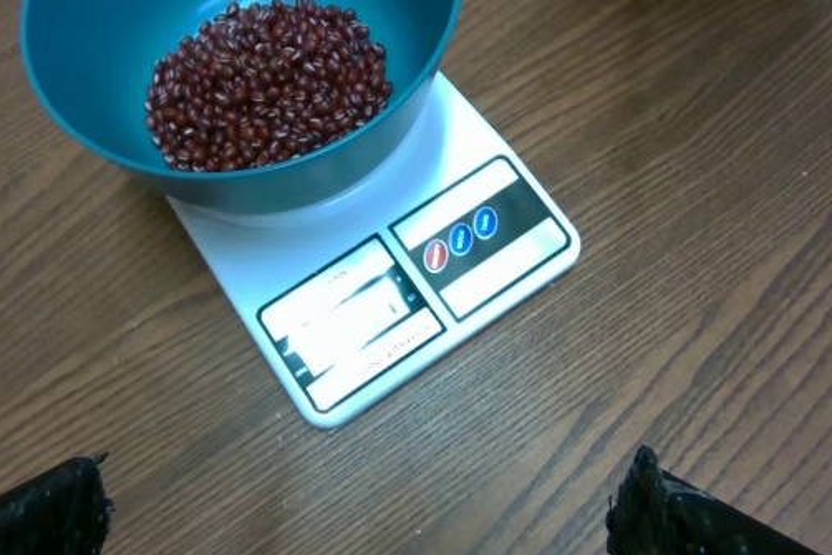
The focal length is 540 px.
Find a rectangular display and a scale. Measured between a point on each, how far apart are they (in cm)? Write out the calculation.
Rectangular display: at (352, 320), depth ~ 24.4 cm
Scale: at (365, 279), depth ~ 24.9 cm
Gap across the image ~ 2.0 cm
Depth gap = 24.9 - 24.4 = 0.5 cm
Straight-line distance = sqrt(gap across the image**2 + depth gap**2) = sqrt(2.0**2 + 0.5**2) = 2.1 cm
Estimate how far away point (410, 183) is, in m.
0.26
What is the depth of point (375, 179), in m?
0.26
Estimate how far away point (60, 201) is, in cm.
29.6
